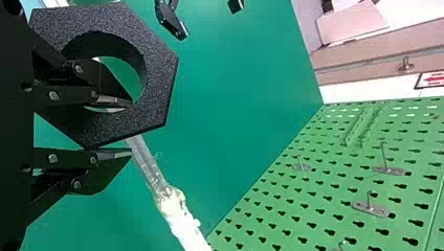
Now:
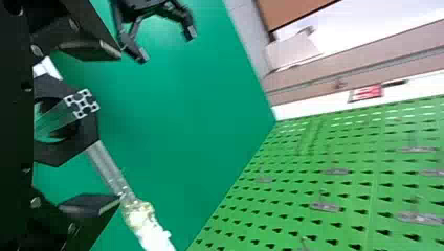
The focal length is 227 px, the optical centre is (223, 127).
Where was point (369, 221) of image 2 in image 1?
[425, 235]
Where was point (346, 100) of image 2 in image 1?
[412, 86]
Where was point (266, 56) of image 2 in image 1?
[319, 29]
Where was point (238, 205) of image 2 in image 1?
[270, 191]
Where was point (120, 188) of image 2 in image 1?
[153, 174]
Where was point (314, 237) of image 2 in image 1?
[353, 241]
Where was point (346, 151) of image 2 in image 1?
[405, 147]
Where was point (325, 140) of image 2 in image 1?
[379, 132]
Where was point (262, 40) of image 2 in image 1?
[316, 9]
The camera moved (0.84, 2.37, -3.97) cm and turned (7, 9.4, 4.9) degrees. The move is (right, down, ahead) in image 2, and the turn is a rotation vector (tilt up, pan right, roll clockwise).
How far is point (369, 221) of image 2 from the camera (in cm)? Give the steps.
Match in image 1: (425, 235)
Lens distortion: small
Without the rotation = (425, 235) rotated by (-7, -9.4, -4.9) degrees = (384, 239)
Shift in y = 239 - 221 = 18 px
Pixels from centre = 239 - 127 = 112 px
Depth = (focal length * move down - pixels from centre * move ahead) / shift = (227 * 2.37 - 112 * (-3.97)) / 18 = (537.99 - (-444.64)) / 18 = 982.63 / 18 = 54.6 cm
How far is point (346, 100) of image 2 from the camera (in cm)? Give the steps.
Match in image 1: (412, 86)
Lens distortion: small
Without the rotation = (412, 86) rotated by (-7, -9.4, -4.9) degrees = (351, 105)
Shift in x = 351 - 346 = 5 px, too small to triangulate
Estimated depth ~ 135.2 cm
